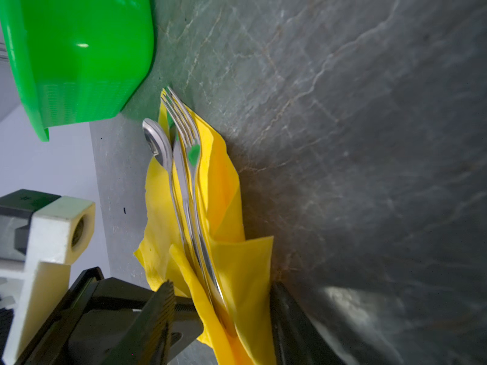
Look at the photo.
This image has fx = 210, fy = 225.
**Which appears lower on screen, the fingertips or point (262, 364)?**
point (262, 364)

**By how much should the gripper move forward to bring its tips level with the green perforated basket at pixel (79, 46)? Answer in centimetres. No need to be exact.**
11 centimetres

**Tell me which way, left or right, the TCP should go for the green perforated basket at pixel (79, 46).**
left

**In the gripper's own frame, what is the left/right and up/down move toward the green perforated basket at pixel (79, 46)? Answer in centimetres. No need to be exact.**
left by 10 centimetres, up by 10 centimetres

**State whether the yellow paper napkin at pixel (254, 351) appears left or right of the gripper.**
right

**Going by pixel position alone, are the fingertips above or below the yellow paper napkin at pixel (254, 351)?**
above

